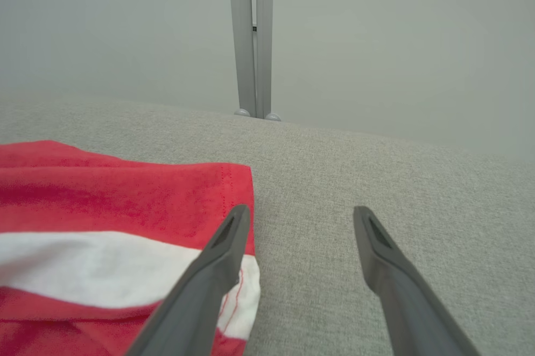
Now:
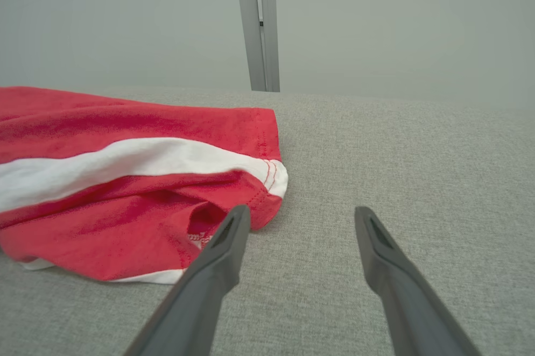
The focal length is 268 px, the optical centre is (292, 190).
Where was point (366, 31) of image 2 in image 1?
[371, 50]
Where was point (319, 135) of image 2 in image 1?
[311, 197]
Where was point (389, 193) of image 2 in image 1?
hidden
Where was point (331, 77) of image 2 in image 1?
[328, 96]
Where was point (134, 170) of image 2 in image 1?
[12, 281]
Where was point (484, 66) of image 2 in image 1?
[495, 100]
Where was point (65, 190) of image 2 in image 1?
out of view
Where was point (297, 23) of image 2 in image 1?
[295, 33]
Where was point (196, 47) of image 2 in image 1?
[179, 47]
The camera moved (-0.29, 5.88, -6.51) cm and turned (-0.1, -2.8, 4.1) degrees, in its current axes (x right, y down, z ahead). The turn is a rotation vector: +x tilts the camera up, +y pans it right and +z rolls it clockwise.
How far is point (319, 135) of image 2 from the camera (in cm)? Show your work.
In image 1: (311, 197)
Lens distortion: small
Corrected for the turn = (311, 197) rotated by (0.1, 2.8, -4.1) degrees = (325, 195)
Disparity in y = 195 - 135 = 60 px
Pixels from centre = 195 - 190 = 5 px
Depth = (focal length * move down - pixels from centre * move ahead) / disparity = (268 * 5.88 - 5 * (-6.51)) / 60 = (1575.84 - (-32.55)) / 60 = 1608.39 / 60 = 26.8 cm
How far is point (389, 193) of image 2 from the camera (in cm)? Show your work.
In image 1: hidden, so can't triangulate
Depth by eye: about 20.5 cm
